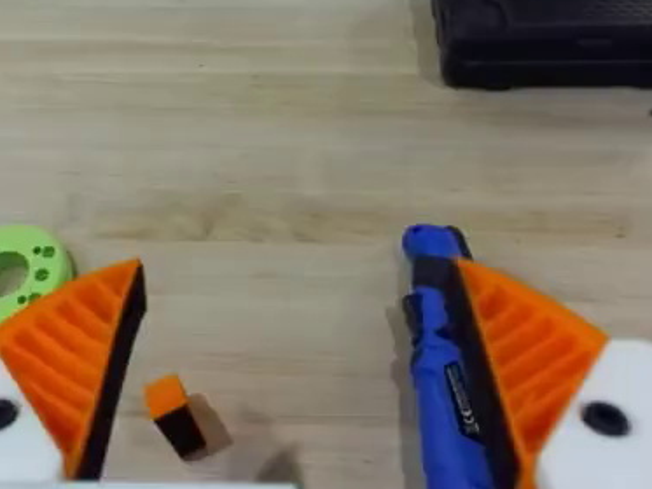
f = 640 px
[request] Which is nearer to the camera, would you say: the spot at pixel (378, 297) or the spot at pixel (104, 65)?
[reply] the spot at pixel (378, 297)
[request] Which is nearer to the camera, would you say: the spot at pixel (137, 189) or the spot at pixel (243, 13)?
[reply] the spot at pixel (137, 189)
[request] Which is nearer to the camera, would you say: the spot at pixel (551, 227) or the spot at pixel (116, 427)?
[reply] the spot at pixel (116, 427)
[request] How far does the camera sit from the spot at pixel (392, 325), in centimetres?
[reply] 44.3 cm
